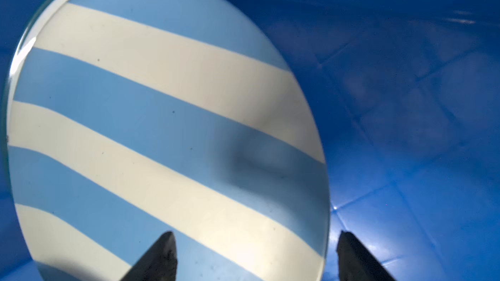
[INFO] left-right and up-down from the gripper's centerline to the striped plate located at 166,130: 1.8 in left, then 0.9 in up.
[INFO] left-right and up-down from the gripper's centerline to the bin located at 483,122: 4.4 in right, then 1.2 in up.
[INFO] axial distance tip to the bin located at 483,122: 1.5 in.
